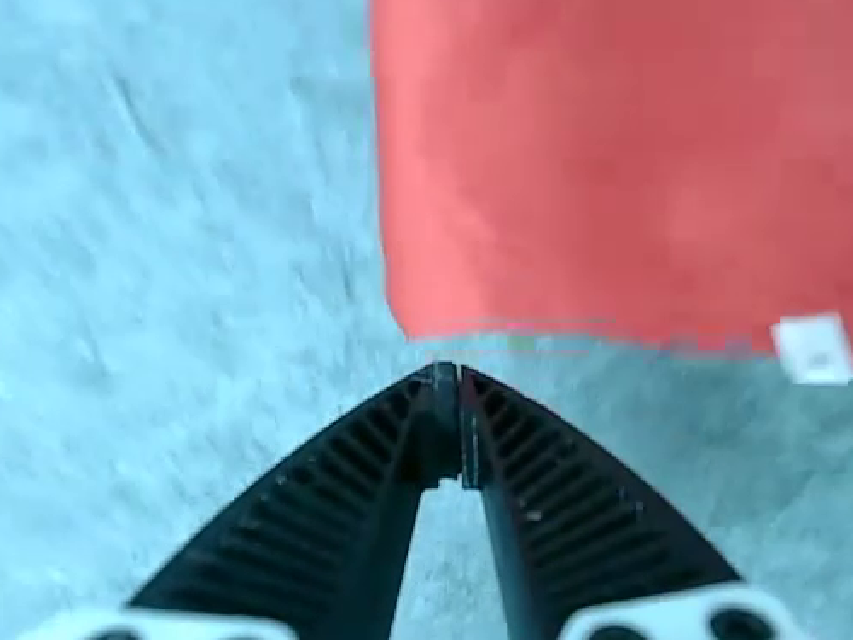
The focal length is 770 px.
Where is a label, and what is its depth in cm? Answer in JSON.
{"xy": [811, 349], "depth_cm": 20.8}
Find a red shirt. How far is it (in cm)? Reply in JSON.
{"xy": [695, 99], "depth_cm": 19.2}
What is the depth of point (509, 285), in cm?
20.3
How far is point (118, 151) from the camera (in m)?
0.194
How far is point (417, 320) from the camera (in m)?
0.206
